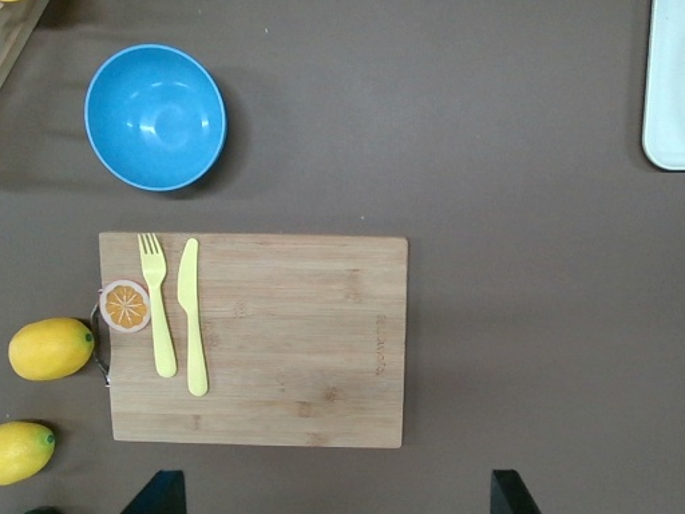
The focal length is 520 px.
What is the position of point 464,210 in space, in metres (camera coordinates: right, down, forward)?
(0.131, -0.049, 0.551)

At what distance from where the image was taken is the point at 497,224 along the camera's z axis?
0.550 meters

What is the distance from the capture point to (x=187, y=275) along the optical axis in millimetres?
563

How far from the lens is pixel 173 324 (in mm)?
569

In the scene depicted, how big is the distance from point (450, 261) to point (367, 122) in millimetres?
171

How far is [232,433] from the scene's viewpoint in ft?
1.905

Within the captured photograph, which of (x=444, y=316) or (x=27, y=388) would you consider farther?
(x=27, y=388)

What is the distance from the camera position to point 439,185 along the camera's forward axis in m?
0.550

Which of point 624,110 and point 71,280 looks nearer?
point 624,110

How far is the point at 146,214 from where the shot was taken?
573 millimetres

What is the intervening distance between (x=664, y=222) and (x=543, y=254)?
0.133 m

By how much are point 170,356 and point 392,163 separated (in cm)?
31.8

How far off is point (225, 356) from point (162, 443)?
0.447 feet

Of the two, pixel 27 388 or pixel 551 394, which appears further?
pixel 27 388

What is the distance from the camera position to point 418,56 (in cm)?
53.8

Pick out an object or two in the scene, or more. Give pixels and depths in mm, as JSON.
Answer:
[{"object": "cutting board", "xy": [257, 340], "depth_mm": 568}]

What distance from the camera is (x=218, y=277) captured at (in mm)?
563

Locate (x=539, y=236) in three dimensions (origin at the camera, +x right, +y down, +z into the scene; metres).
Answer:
(0.212, -0.022, 0.548)
